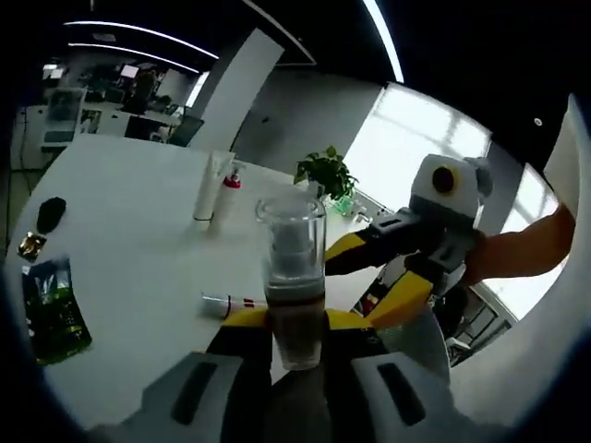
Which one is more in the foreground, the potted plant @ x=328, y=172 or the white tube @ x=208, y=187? The white tube.
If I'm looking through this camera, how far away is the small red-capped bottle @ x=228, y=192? 39.9 centimetres.
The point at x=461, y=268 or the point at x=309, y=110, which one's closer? The point at x=461, y=268.
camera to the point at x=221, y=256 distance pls 37.4 centimetres.
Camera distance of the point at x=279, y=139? 306.4 centimetres.
